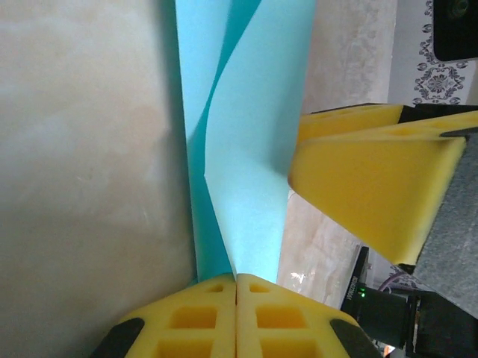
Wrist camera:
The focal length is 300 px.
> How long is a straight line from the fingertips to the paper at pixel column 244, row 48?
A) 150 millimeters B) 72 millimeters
B) 72 millimeters
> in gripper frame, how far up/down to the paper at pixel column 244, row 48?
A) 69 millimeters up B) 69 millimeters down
A) 69 millimeters up
